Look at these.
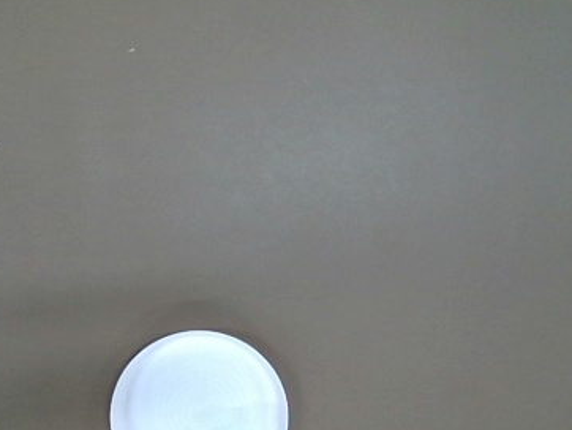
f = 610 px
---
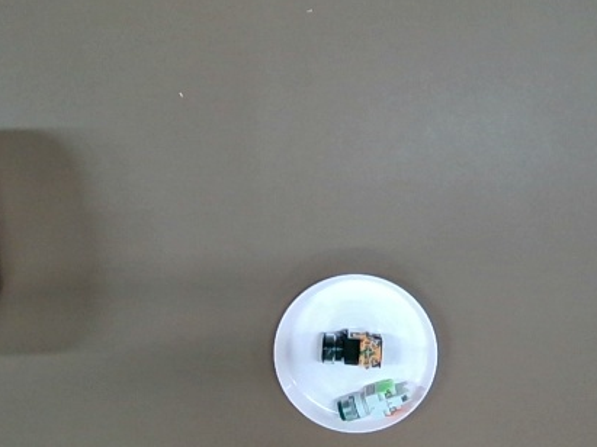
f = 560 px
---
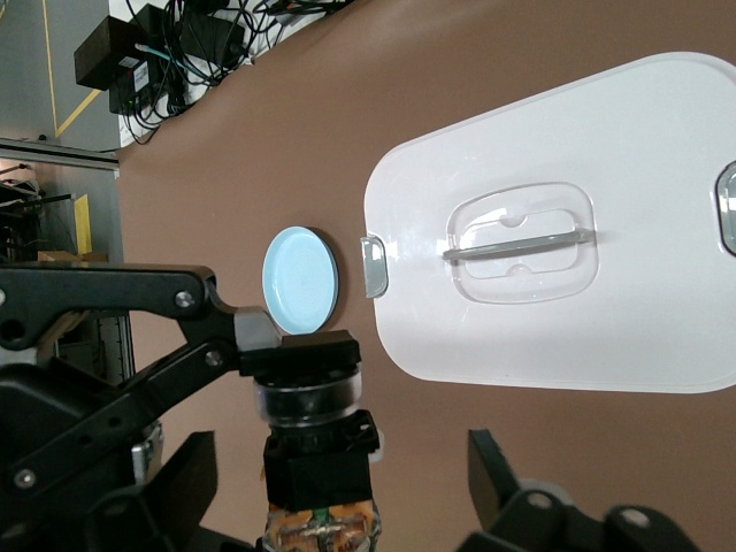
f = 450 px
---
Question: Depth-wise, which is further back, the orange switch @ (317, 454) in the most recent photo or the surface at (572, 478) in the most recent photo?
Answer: Looks like the surface at (572, 478) in the most recent photo.

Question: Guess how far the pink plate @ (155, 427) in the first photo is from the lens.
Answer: It's about 62.0 centimeters away.

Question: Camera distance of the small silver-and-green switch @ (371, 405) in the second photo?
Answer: About 61.3 centimeters from the camera.

